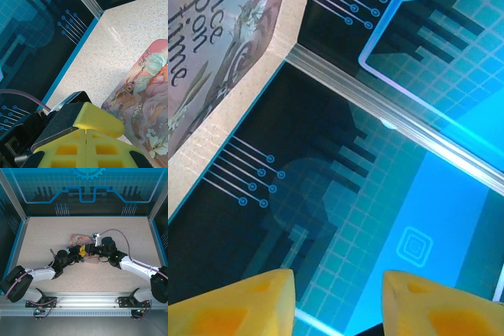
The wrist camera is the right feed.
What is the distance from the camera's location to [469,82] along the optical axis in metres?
0.672

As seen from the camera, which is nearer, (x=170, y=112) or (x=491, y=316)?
(x=491, y=316)

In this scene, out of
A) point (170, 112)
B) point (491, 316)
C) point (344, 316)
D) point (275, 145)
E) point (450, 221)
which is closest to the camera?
point (491, 316)

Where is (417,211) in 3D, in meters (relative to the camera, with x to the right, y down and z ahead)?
(0.193, 0.103, 0.818)

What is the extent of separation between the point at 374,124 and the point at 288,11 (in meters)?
0.363

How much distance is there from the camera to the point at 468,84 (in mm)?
678

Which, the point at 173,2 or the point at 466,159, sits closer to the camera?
the point at 173,2

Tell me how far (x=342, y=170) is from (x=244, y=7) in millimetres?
634

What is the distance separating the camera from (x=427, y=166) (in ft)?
2.803

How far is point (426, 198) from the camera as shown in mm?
832

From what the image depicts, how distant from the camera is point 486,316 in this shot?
6.7 centimetres

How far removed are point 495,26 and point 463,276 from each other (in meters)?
0.548

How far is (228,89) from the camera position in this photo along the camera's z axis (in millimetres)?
224

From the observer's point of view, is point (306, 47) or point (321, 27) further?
point (306, 47)

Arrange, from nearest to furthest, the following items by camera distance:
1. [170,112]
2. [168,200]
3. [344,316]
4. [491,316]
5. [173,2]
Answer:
[491,316], [173,2], [170,112], [168,200], [344,316]

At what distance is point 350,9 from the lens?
0.650 metres

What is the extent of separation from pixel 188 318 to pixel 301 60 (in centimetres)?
80.7

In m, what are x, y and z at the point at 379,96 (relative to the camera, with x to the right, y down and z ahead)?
(0.106, -0.176, 0.837)

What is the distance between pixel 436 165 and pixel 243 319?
840 millimetres

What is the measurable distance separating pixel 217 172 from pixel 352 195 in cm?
29.9

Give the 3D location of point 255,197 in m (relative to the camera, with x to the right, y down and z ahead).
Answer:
(-0.171, 0.062, 0.728)

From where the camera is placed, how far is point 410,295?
2.95 inches

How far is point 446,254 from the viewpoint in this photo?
808mm
